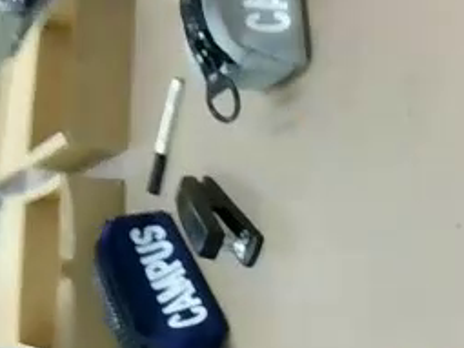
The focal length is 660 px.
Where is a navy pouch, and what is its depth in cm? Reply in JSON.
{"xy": [166, 317], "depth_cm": 62.6}
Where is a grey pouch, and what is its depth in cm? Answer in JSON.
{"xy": [242, 10], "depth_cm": 53.4}
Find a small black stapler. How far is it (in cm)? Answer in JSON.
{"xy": [210, 214], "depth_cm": 59.5}
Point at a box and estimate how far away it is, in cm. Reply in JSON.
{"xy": [48, 101], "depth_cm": 102.3}
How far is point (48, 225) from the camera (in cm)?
99.6
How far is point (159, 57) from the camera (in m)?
0.81
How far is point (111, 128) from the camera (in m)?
0.86
